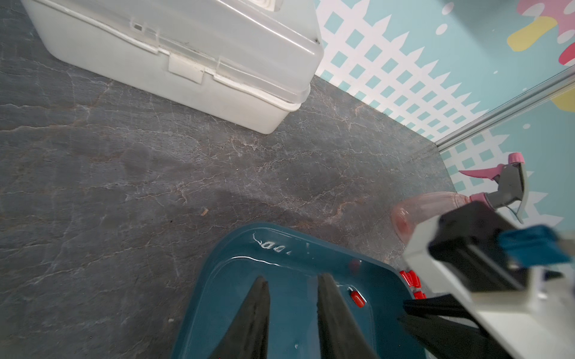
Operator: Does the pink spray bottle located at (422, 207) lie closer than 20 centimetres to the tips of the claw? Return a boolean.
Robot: false
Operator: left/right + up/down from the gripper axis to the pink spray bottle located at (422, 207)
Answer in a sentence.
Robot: The in-plane displacement from the gripper axis to the pink spray bottle located at (422, 207) amounts to 22.9 centimetres right and 11.5 centimetres down.
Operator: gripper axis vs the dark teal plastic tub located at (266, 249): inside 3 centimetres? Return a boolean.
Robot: false
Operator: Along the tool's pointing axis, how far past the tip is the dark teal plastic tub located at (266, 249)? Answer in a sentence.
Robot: Along where the gripper points, the separation between its tips and the dark teal plastic tub located at (266, 249) is 9.2 centimetres.
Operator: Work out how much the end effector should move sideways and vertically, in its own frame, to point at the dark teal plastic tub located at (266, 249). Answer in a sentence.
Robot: To center the dark teal plastic tub located at (266, 249) on the tool axis, the gripper moves 2.4 centimetres left and 7.3 centimetres down.
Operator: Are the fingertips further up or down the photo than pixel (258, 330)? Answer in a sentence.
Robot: The fingertips are further up in the photo.
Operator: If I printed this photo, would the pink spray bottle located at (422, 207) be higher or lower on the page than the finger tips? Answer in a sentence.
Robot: The pink spray bottle located at (422, 207) is higher in the photo.
